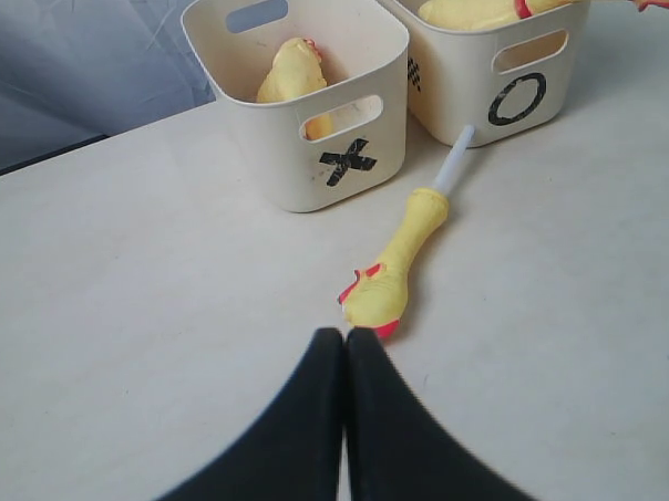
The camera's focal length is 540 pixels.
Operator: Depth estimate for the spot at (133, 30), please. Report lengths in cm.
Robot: The camera is 75.8 cm from the spot at (133, 30).
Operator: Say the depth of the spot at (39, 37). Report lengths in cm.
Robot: 73.9 cm, roughly.
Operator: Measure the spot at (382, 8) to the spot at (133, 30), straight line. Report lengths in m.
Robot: Straight line: 0.419 m.
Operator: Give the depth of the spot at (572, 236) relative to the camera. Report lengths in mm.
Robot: Maybe 491 mm.
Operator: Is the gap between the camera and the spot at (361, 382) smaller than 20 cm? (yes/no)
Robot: yes
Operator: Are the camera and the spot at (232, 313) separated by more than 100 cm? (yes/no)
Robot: no
